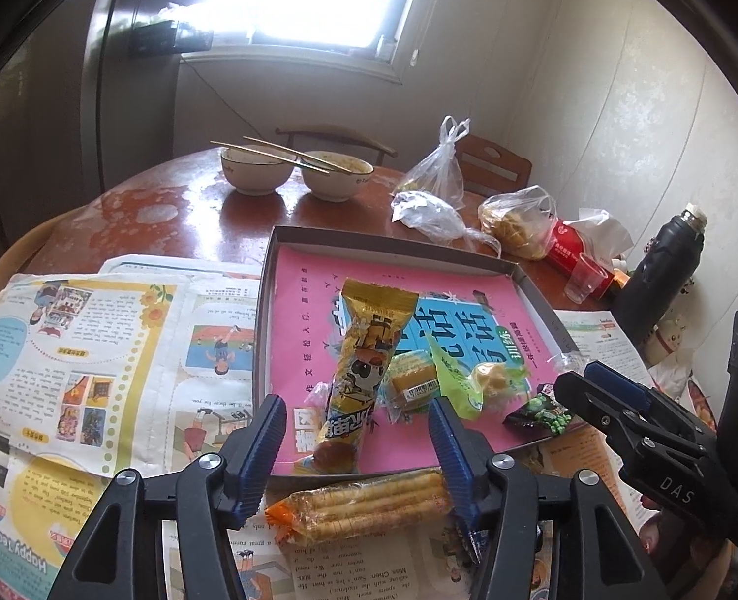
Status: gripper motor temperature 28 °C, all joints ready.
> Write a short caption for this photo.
A gripper reaches toward packaged snacks in and around a pink-lined tray on a newspaper-covered table.
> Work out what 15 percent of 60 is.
15 percent of 60 is 9.
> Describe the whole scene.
A round, reddish-brown wooden table is partly covered with printed newspapers, and a shallow box with a pink base holds several wrapped snacks. Behind it are two bowls with chopsticks, some plastic bags, a clear cup and a black flask. Dark gripper fingers fill the foreground, and a bright window lights the room from the back.
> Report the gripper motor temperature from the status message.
28 °C
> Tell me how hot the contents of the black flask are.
I can't tell the temperature of what's in the flask from a photo.
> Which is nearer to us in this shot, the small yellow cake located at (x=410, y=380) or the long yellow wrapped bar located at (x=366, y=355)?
The long yellow wrapped bar
